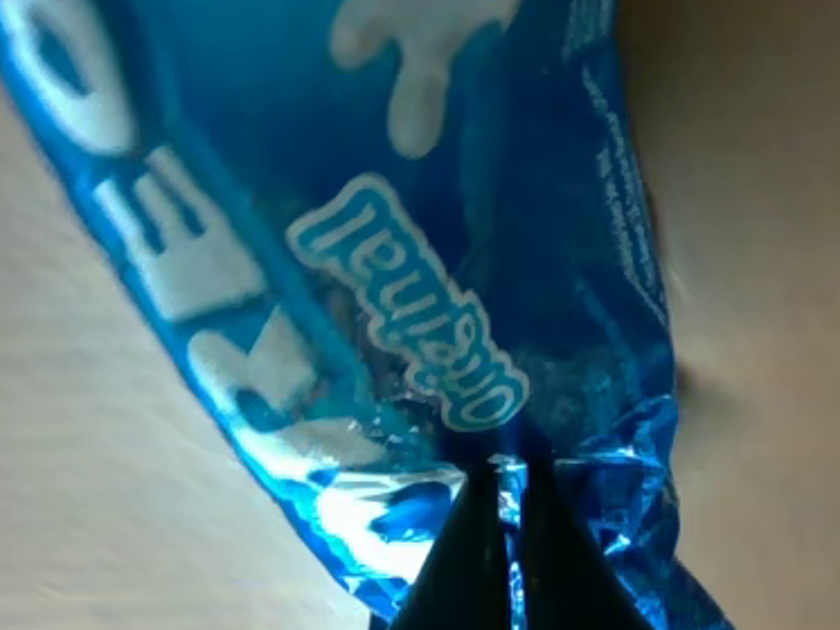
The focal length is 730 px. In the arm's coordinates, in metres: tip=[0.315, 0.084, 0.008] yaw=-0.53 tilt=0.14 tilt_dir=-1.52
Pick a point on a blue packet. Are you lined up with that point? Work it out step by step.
Blue packet: at (305, 64)
Going straight down, the gripper lands at: (480, 420)
Error right in the picture: about -0.020 m
Error up in the picture: about 0.056 m
Picture right, in the arm's axes = (cos(yaw), sin(yaw)) = (cos(-0.53), sin(-0.53)) = (0.863, -0.506)
Picture up, in the arm's axes = (-sin(yaw), cos(yaw)) = (0.506, 0.863)
Move = error right * picture right + error up * picture up = -0.020 * (0.863, -0.506) + 0.056 * (0.506, 0.863) = (0.011, 0.058) m
Target = tip + move = (0.315, 0.084) + (0.011, 0.058) = (0.326, 0.142) m
Distance to move = sqrt(0.011^2 + 0.058^2) = 0.059 m
Lined up (within 0.02 m)? 0.059 >= 0.02, so no
